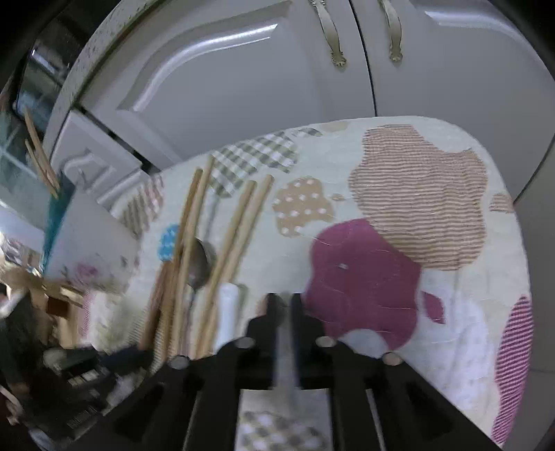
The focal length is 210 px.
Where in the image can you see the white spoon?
(227, 312)

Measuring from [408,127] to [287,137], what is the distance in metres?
0.12

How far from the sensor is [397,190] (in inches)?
5.15

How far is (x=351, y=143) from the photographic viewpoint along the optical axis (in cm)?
15.9

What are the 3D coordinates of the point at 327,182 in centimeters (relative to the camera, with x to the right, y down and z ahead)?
(3.6, -4.8, 15.5)

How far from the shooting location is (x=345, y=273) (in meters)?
0.13

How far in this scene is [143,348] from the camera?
0.502ft

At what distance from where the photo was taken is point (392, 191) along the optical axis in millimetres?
132

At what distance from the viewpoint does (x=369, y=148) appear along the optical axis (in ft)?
0.49

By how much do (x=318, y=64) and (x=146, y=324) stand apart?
0.34 meters

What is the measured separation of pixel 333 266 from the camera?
0.431ft

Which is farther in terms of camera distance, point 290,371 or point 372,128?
point 372,128

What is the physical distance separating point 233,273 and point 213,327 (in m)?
0.04

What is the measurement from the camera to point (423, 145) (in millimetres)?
132

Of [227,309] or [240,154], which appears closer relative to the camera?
[227,309]

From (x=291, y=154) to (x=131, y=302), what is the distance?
23.6 centimetres

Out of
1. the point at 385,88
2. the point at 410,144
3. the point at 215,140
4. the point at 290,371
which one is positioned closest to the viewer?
the point at 290,371

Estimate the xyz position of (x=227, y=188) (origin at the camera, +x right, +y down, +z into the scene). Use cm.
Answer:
(-5.0, -5.5, 19.5)
